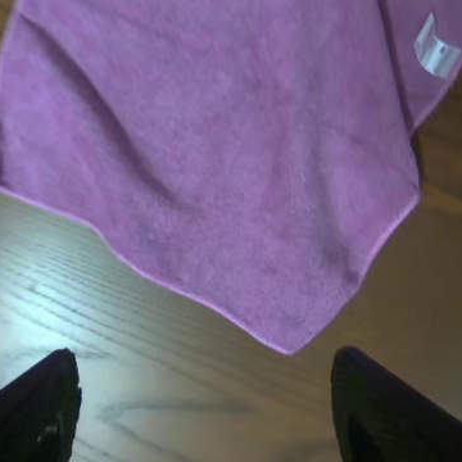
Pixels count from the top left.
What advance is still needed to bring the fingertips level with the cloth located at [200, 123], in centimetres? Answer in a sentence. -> That'd be 21.7 cm.
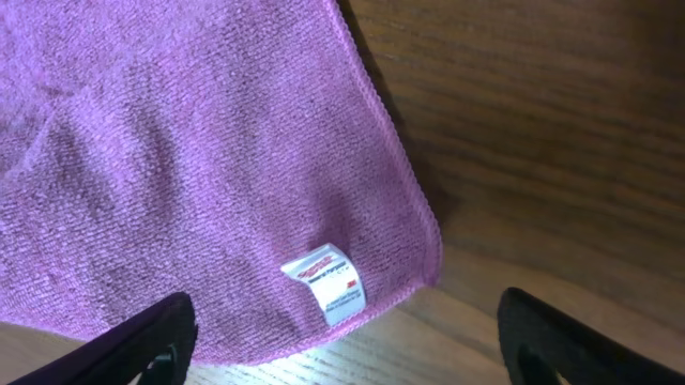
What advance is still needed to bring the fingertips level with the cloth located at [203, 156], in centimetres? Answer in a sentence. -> That'd be 6.2 cm.
